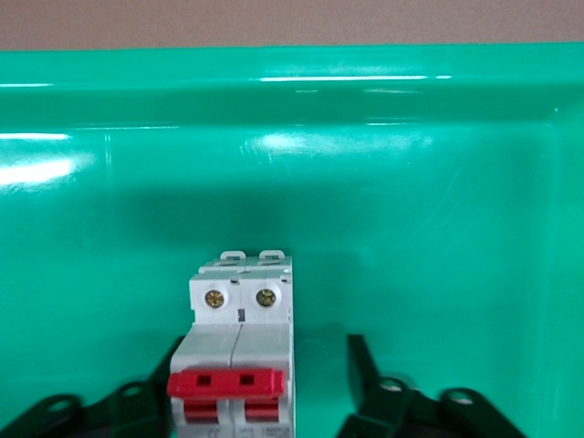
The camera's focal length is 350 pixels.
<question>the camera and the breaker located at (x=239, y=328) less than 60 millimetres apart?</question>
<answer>No</answer>
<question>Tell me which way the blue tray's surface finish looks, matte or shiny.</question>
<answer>Shiny, but the tray is green.</answer>
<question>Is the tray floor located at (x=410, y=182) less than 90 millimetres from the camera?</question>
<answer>No</answer>
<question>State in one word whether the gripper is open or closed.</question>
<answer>Open</answer>
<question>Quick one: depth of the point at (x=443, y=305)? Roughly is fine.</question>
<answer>167 millimetres</answer>
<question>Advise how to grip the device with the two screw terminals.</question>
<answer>Grip its sides, avoiding the switch lever.</answer>
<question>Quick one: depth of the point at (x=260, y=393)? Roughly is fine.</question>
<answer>100 millimetres</answer>
